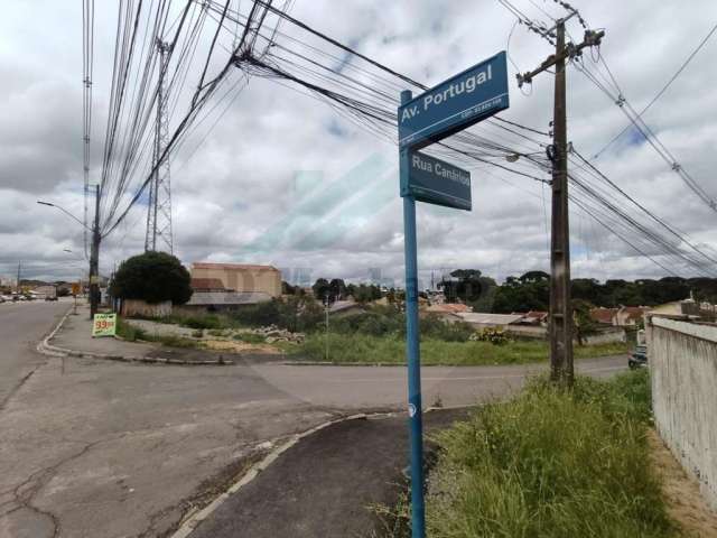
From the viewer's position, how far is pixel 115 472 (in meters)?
5.08

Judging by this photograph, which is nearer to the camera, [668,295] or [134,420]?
[134,420]

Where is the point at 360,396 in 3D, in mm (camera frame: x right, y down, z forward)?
(38, 2890, 10016)

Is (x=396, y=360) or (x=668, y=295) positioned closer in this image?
(x=396, y=360)

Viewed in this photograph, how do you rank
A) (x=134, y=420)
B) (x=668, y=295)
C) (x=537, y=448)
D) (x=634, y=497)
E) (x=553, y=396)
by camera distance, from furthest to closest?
(x=668, y=295), (x=134, y=420), (x=553, y=396), (x=537, y=448), (x=634, y=497)

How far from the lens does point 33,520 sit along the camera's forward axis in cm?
399

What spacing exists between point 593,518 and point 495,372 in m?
13.7

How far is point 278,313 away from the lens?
31.9 metres

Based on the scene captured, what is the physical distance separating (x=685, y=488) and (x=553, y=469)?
7.59 ft

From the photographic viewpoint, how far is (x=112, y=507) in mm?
4227

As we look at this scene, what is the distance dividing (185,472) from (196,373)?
24.3 ft

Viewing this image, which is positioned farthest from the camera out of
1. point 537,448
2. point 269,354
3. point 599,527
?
point 269,354

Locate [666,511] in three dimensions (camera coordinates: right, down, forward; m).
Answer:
(2.58, 2.03, 3.69)

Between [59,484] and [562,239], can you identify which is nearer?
[59,484]

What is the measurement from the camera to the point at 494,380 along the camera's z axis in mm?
13836

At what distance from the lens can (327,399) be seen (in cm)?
939

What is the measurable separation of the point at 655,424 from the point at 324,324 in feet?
73.3

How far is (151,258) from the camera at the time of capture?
3466 cm

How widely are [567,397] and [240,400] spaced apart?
6.02m

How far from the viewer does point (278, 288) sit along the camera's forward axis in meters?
64.5

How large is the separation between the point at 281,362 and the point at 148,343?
6.53m

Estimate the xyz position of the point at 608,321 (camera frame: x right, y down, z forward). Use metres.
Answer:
(31.11, 6.47, 54.75)

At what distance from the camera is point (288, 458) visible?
5.17 metres
